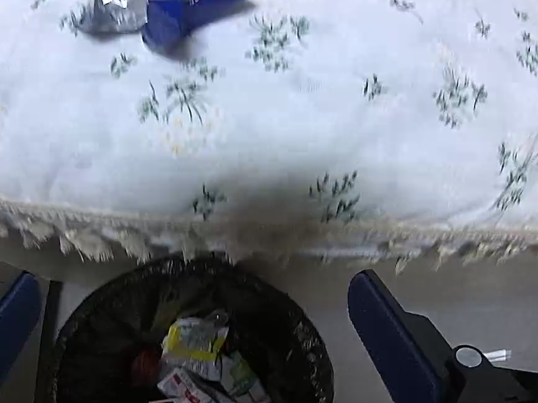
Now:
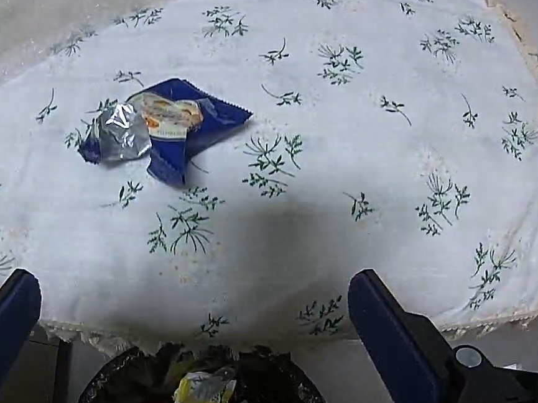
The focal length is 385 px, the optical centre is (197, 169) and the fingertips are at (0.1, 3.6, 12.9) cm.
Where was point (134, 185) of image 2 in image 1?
[127, 57]
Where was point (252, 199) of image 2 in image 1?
[255, 73]
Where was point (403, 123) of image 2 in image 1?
[414, 21]
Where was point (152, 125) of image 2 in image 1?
out of view
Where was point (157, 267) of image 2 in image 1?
[146, 135]
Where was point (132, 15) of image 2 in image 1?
out of view
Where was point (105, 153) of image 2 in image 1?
[99, 24]
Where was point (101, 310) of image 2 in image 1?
[80, 182]
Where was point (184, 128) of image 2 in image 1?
out of view
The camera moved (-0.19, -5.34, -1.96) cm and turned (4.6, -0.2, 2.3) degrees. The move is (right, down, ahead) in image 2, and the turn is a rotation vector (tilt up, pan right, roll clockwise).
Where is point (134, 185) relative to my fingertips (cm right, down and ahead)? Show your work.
Match in image 1: (127, 57)
Lens distortion: small
Corrected for the turn = (127, 57) rotated by (-4.6, 0.2, -2.3) degrees = (126, 93)
Disparity in y = 93 - 185 = -92 px
Pixels from centre = 93 - 169 = -76 px
Depth = (focal length * move down - pixels from centre * move ahead) / disparity = (385 * (-5.34) - (-76) * (-1.96)) / (-92) = (-2055.9 - 148.96) / (-92) = -2204.86 / (-92) = 24.0 cm
Right of the camera = (x - centre x) * depth / focal length = (134 - 197) * 24.0 / 385 = -3.9 cm
Down from the camera = (y - centre y) * depth / focal length = (185 - 169) * 24.0 / 385 = 1.0 cm
Offset = (right, down, depth) - fingertips = (-3.9, 1.0, 24.0) - (0.1, 3.6, 12.9) = (-4.0, -2.6, 11.1) cm
Would the fingertips close on that exact spot? no
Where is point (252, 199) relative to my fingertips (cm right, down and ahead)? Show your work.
Match in image 1: (255, 73)
Lens distortion: small
Corrected for the turn = (255, 73) rotated by (-4.6, 0.2, -2.3) degrees = (252, 103)
Disparity in y = 103 - 199 = -96 px
Pixels from centre = 103 - 169 = -66 px
Depth = (focal length * move down - pixels from centre * move ahead) / disparity = (385 * (-5.34) - (-66) * (-1.96)) / (-96) = (-2055.9 - 129.36) / (-96) = -2185.26 / (-96) = 22.8 cm
Right of the camera = (x - centre x) * depth / focal length = (252 - 197) * 22.8 / 385 = 3.3 cm
Down from the camera = (y - centre y) * depth / focal length = (199 - 169) * 22.8 / 385 = 1.8 cm
Offset = (right, down, depth) - fingertips = (3.3, 1.8, 22.8) - (0.1, 3.6, 12.9) = (3.2, -1.8, 9.9) cm
Would the fingertips close on that exact spot? no
